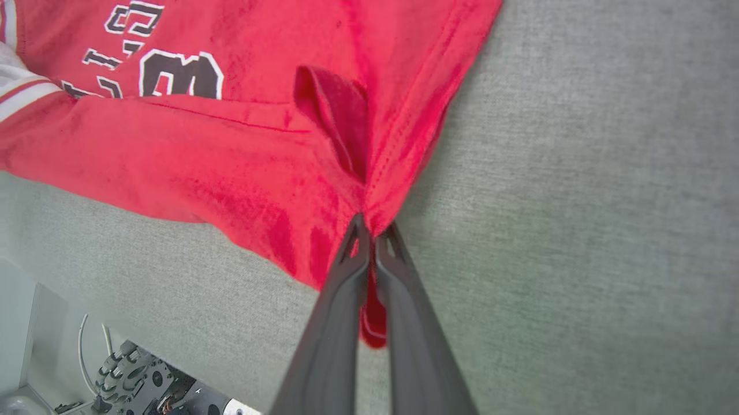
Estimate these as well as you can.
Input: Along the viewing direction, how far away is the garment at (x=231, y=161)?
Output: 15.6 cm.
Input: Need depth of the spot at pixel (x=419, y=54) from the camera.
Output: 12.4 cm.
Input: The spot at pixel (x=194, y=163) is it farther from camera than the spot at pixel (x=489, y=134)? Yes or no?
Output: Yes.
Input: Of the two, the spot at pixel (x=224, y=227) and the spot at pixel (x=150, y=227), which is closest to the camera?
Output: The spot at pixel (x=224, y=227).
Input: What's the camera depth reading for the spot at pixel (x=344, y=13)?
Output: 13.6 cm.
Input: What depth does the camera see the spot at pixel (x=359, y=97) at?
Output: 13.0 cm.
